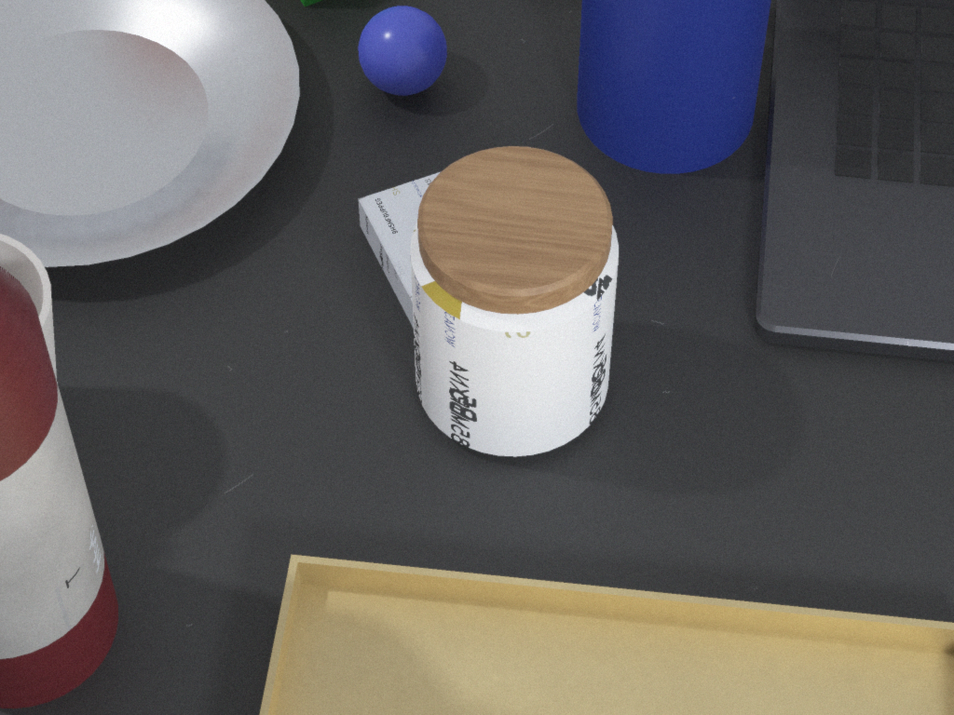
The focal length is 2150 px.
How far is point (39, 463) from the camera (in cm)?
72.3
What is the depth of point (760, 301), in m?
0.928
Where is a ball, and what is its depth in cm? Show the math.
Position in the image: (402, 50)
Edges: (359, 50), (446, 50)
Apparent size = 446 - 359 = 87 px
Real size: about 4.0 cm
Distance from the camera = focal length * real size / apparent size = 2150 * 4.0 / 87 = 98.9 cm
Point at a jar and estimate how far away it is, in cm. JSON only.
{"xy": [513, 300], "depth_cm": 80.8}
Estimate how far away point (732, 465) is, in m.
0.893
